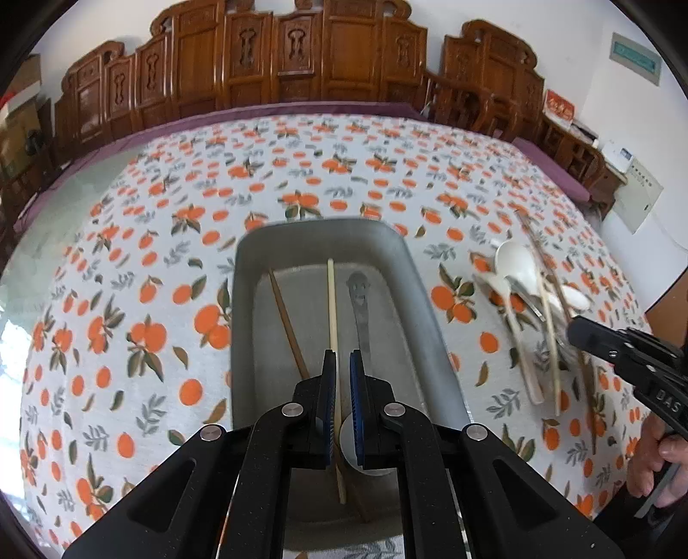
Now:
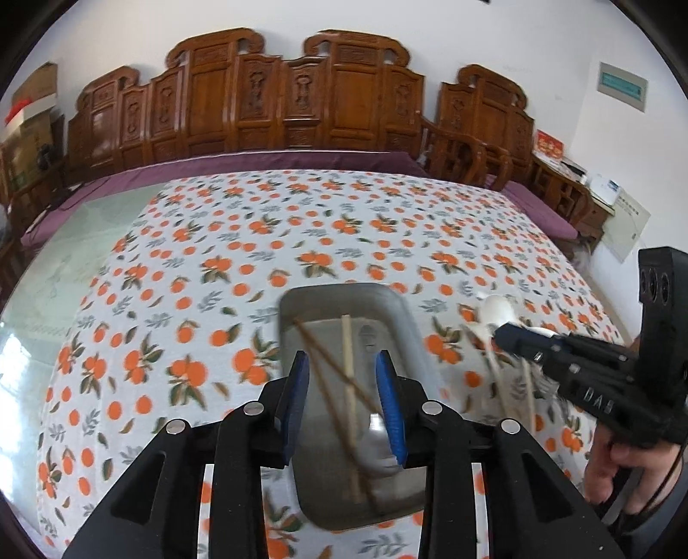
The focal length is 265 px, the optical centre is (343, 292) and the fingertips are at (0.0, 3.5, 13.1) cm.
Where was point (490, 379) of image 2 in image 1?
[509, 343]
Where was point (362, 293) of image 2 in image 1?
[350, 230]
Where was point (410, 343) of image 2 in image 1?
[411, 295]
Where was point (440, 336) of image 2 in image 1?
[448, 288]
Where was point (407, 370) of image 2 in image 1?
[407, 328]
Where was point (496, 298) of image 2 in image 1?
[513, 247]
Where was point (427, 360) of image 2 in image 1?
[434, 317]
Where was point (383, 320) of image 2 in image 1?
[378, 267]
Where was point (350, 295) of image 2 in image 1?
[335, 234]
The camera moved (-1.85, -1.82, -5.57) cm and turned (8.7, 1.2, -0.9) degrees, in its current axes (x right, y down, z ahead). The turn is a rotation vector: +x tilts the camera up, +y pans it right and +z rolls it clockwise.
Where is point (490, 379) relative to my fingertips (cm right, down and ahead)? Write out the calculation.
In image 1: (509, 343)
Lens distortion: large, but it has little effect on this depth
Corrected for the turn = (509, 343) rotated by (-8.7, -1.2, 0.9) degrees = (507, 388)
Shift in x = 507 - 490 = 17 px
Pixels from centre = 507 - 343 = 164 px
Depth = (focal length · move right - pixels from centre · move ahead) / shift = (265 · (-1.85) - 164 · (-5.57)) / 17 = (-490.25 - (-913.48)) / 17 = 423.23 / 17 = 24.9 cm
Right of the camera ≈ 16.2 cm
Down from the camera ≈ 9.6 cm
Offset = (right, down, depth) - fingertips = (16.2, 9.6, 24.9) - (0.0, 3.5, 13.1) = (16.2, 6.1, 11.8) cm
Between the fingers? no
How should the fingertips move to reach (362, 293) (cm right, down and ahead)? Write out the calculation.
In image 1: (350, 230)
Lens distortion: small
Corrected for the turn = (350, 230) rotated by (-8.7, -1.2, 0.9) degrees = (345, 271)
Shift in y = 271 - 293 = -22 px
Pixels from centre = 271 - 292 = -21 px
Depth = (focal length · move down - pixels from centre · move ahead) / shift = (265 · (-1.82) - (-21) · (-5.57)) / (-22) = (-482.3 - 116.97) / (-22) = -599.27 / (-22) = 27.2 cm
Right of the camera = (x - centre x) · depth / focal length = (362 - 343) · 27.2 / 265 = 2.0 cm
Down from the camera = (y - centre y) · depth / focal length = (293 - 292) · 27.2 / 265 = 0.1 cm
Offset = (right, down, depth) - fingertips = (2.0, 0.1, 27.2) - (0.0, 3.5, 13.1) = (2.0, -3.4, 14.1) cm
Between the fingers? no
